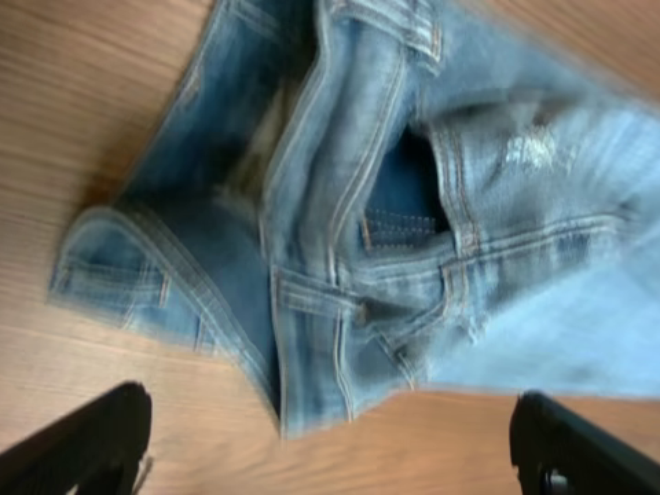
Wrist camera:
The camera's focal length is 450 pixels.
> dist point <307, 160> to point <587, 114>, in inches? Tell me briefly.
Looks like 7.2 in.
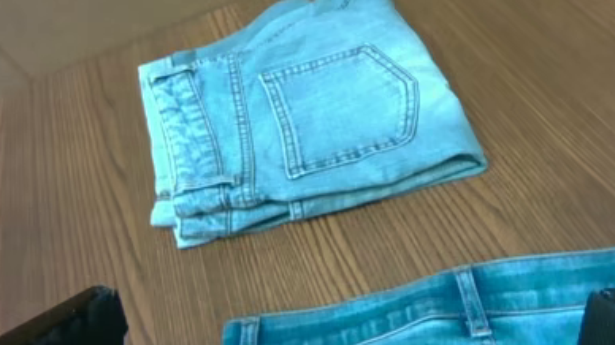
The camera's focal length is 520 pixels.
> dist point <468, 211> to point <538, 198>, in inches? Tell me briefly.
Looks like 2.2 in.
